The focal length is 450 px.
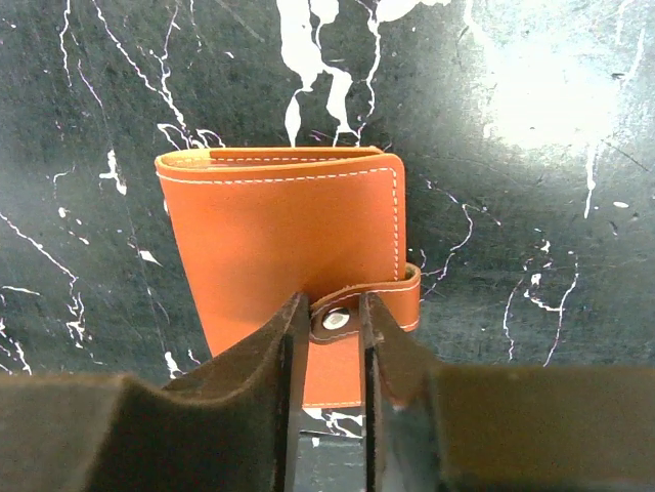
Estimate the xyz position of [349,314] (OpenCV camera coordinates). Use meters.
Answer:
(0.008, 0.023, 0.147)

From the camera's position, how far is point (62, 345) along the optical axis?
0.706 feet

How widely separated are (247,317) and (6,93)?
10.7 cm

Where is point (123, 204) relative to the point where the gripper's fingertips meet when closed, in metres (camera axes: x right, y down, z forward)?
(-0.076, -0.034, 0.017)

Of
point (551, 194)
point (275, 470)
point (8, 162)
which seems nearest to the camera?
point (275, 470)

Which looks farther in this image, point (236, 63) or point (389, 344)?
point (236, 63)

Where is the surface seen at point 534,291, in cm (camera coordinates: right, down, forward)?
(7.5, 1.7, 15.6)

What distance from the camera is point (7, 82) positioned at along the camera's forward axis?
14.9 centimetres

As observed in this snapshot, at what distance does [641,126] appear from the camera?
12.1cm

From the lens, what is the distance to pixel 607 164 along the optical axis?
12.8cm

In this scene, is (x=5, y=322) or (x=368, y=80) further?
(x=5, y=322)

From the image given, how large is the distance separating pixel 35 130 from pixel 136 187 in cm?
3.7

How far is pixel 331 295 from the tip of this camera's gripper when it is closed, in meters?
0.007

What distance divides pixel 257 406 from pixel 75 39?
129 mm

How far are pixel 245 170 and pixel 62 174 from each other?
0.08 metres

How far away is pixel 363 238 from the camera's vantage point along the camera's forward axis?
135mm

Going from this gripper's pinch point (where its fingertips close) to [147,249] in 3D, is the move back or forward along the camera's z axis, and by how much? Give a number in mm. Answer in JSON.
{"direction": "forward", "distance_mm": 26}

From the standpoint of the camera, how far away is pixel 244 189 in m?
0.13

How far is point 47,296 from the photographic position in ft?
0.65

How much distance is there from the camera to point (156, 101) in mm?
143

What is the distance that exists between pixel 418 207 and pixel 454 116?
32mm

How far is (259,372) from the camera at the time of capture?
81mm

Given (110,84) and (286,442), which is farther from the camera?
(110,84)

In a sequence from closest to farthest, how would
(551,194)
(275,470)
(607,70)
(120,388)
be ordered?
(120,388)
(275,470)
(607,70)
(551,194)

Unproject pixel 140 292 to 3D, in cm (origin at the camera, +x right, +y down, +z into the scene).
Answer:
(-7.7, 1.9, 18.8)

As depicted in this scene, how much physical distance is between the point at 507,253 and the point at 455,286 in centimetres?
2.2

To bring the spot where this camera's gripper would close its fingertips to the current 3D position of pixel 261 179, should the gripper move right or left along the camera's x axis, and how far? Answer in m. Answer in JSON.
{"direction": "left", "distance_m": 0.020}
